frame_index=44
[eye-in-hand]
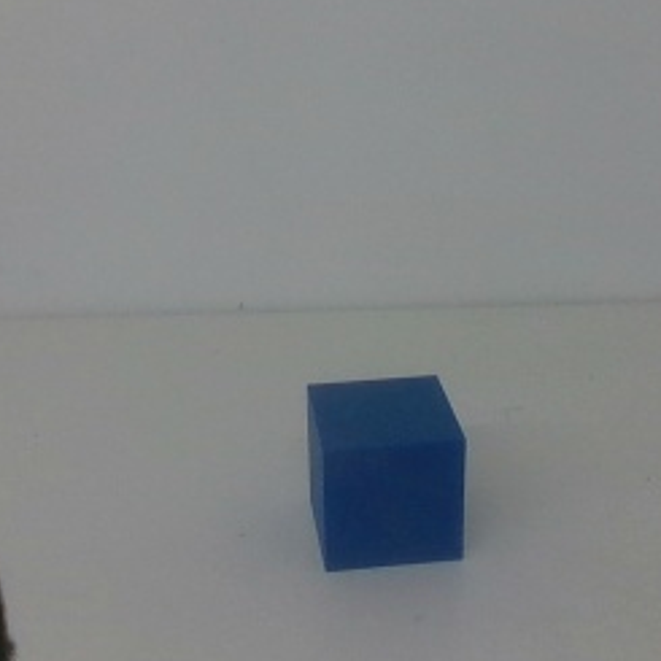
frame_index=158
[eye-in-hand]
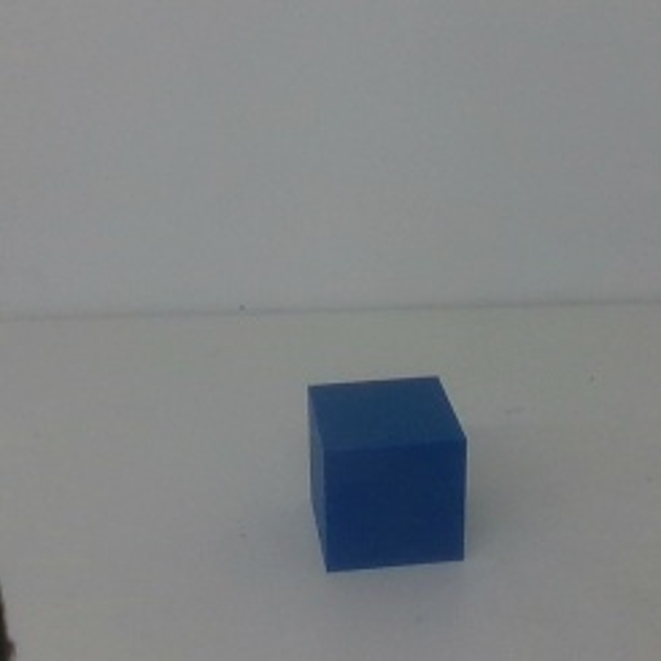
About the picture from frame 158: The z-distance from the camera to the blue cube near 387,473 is 0.440 m.
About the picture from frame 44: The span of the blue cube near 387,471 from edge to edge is 0.055 m.
